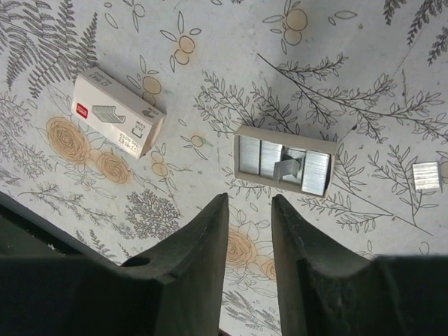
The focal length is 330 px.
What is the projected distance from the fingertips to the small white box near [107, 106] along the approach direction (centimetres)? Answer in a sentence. Moving straight along its axis, the tool tip reaches the level of the small white box near [107, 106] after 6.7cm.
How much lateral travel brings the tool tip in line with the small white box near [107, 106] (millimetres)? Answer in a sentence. For the fingers to line up with the small white box near [107, 106], the hand should shift 85mm left.
